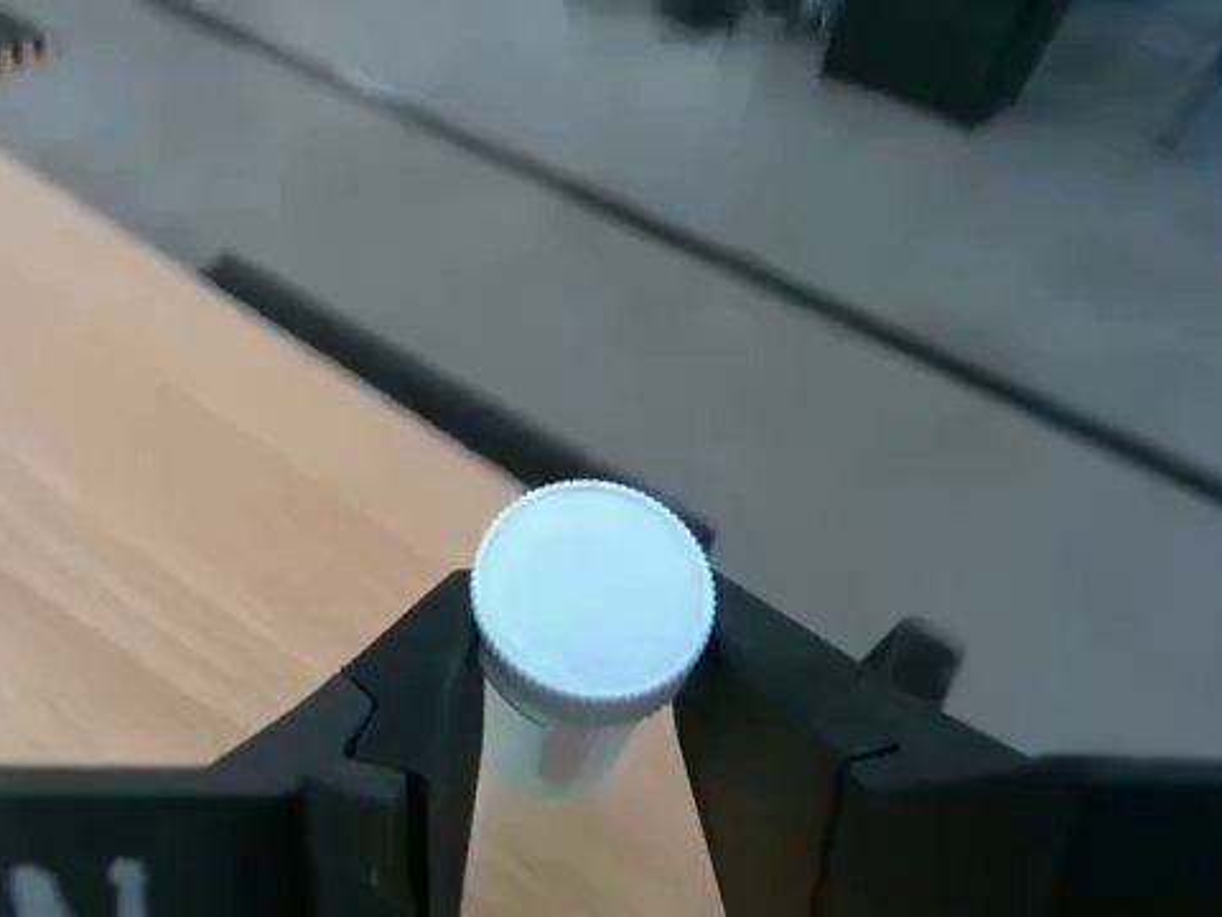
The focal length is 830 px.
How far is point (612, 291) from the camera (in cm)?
172.7
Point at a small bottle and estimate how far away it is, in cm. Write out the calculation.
Pixel: (589, 625)
Opposite edges: (479, 650), (714, 619)
Size in pixels = sqrt((714 - 479)**2 + (650 - 619)**2) = 237 px
True size ~ 2.4 cm
Distance from the camera = focal length * true size / size in pixels = 830 * 2.4 / 237 = 8.4 cm
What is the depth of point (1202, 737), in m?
1.161
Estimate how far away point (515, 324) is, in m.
1.643
